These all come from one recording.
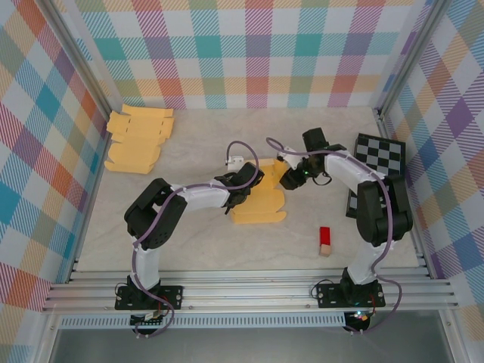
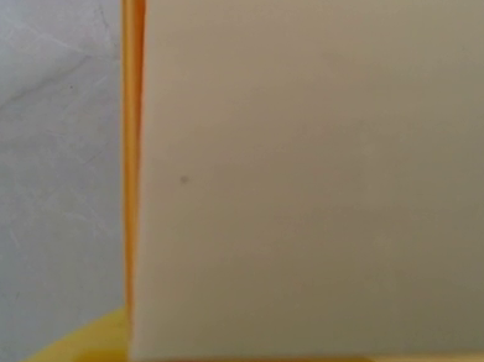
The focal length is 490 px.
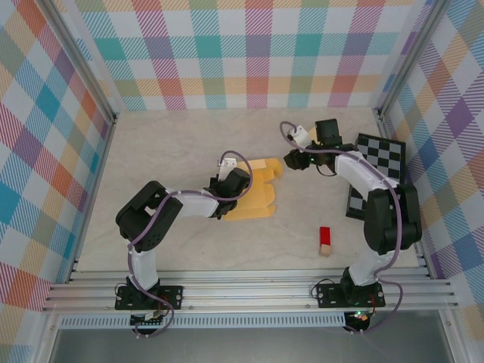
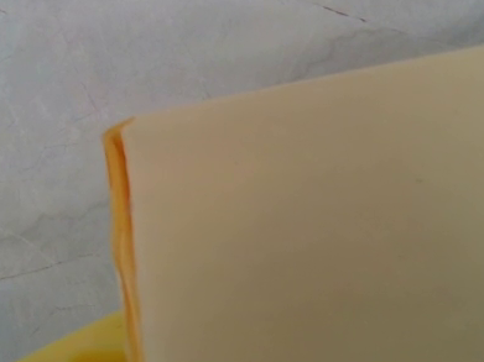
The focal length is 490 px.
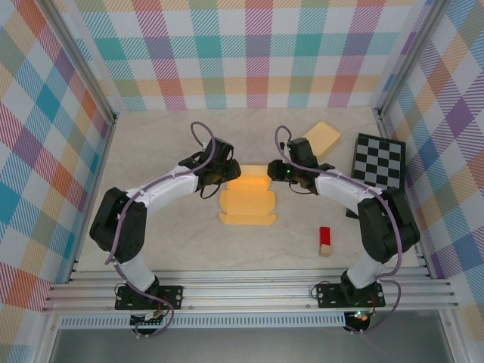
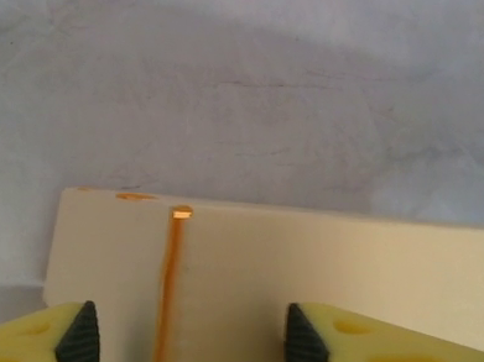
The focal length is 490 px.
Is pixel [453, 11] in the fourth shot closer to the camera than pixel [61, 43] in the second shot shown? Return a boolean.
False

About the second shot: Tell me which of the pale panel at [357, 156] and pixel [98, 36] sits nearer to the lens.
The pale panel at [357, 156]

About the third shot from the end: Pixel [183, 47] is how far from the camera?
18.8 centimeters

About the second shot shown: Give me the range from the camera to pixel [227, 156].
5.3 centimeters

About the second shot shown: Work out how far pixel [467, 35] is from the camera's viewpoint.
5.7 centimeters

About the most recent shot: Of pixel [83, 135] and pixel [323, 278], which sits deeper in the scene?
Pixel [83, 135]

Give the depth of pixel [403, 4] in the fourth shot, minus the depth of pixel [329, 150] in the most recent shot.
-5.1 centimeters

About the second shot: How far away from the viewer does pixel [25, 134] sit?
14.6 centimeters

